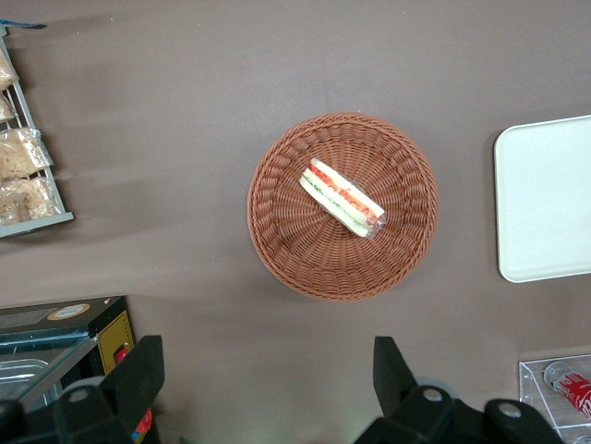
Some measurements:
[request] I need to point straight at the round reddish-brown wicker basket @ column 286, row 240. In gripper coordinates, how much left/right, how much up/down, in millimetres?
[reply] Left by 4 mm and down by 44 mm.
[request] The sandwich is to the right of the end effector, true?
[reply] Yes.
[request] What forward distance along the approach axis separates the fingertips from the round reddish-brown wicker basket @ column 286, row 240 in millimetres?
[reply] 435 mm.
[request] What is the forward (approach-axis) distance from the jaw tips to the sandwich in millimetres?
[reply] 353 mm.
